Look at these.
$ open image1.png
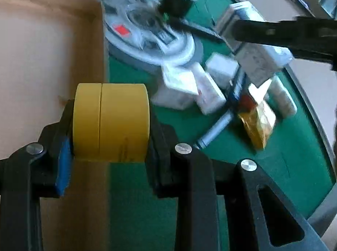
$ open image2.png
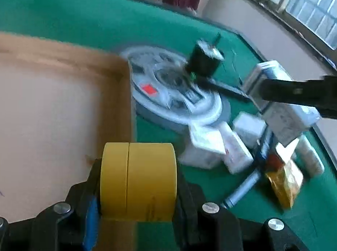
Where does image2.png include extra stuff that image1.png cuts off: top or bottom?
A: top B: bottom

A

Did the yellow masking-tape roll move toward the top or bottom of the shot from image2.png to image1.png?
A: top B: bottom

A

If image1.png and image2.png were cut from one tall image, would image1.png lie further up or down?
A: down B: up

A

